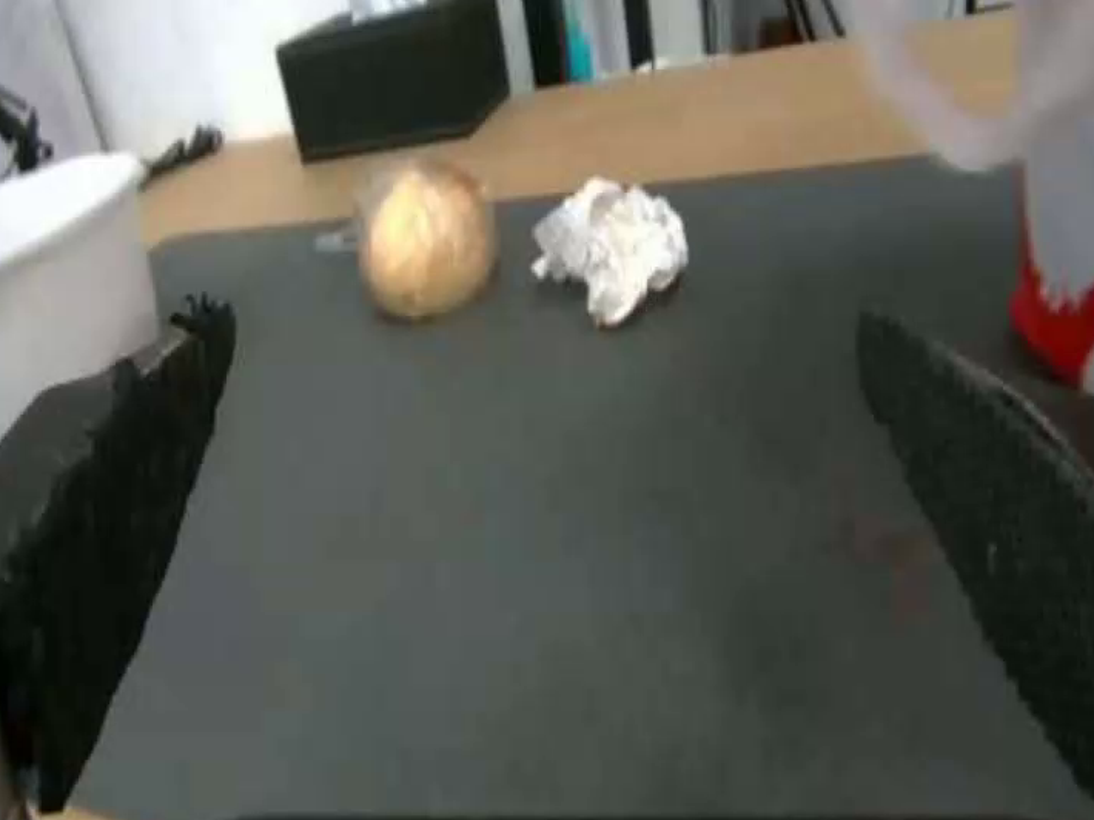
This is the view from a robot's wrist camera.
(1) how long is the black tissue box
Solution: Approximately 22.5cm
